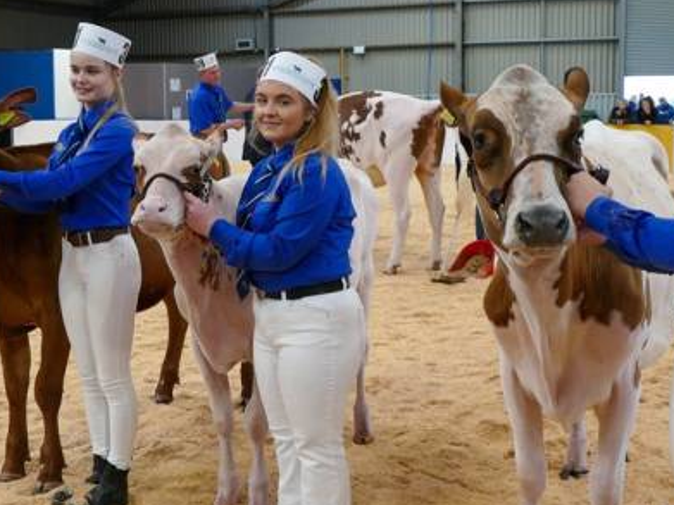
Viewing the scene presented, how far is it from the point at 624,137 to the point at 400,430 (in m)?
1.86

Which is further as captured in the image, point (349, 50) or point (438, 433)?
point (349, 50)

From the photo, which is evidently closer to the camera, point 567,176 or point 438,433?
point 567,176

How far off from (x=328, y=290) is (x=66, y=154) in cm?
137

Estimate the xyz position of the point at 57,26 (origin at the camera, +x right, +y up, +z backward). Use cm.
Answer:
(-866, 700, -2813)

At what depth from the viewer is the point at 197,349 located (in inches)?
144

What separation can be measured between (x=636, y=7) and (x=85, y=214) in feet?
68.3

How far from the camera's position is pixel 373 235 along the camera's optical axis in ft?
15.1

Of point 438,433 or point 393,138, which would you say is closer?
point 438,433

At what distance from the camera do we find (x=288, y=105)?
9.60 feet

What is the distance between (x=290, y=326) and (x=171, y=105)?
21323 millimetres

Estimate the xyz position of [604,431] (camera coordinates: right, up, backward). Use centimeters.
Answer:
(86, -58, -291)

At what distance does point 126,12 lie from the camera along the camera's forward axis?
27.9 metres

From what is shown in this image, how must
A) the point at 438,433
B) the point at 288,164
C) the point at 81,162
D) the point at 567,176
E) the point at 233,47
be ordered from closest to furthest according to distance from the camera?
the point at 567,176 < the point at 288,164 < the point at 81,162 < the point at 438,433 < the point at 233,47

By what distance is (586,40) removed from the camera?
22.4 metres

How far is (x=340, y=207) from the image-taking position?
9.57 feet

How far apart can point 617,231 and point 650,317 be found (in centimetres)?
120

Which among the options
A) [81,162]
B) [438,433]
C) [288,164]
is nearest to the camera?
[288,164]

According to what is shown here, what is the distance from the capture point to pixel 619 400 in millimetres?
2836

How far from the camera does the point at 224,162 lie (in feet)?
12.8

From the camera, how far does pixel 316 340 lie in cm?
289

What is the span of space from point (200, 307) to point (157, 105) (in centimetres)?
2096

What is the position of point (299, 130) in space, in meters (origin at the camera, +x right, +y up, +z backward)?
(-0.13, 0.40, -2.99)
